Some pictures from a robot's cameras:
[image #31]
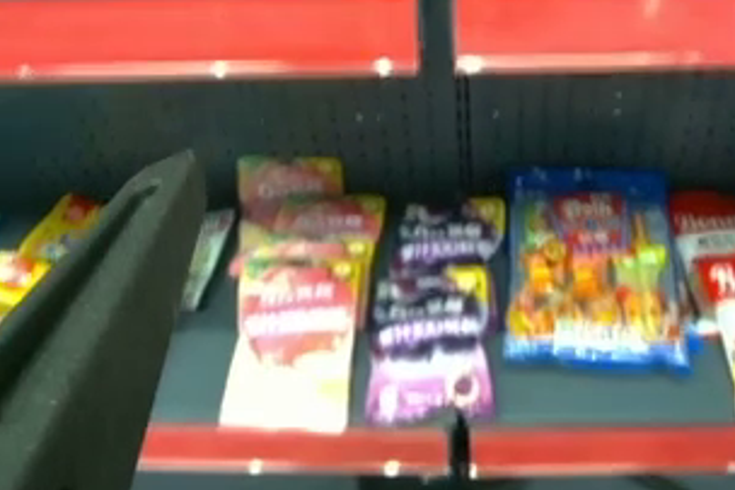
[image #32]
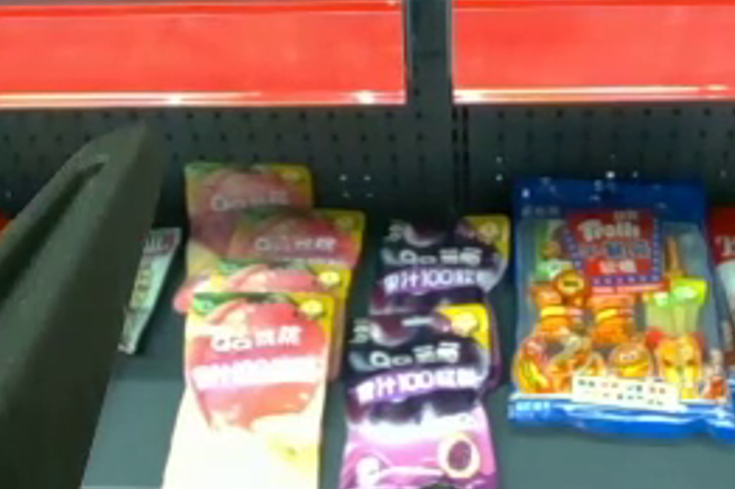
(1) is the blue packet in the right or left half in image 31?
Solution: right
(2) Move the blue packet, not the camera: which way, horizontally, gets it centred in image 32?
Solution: left
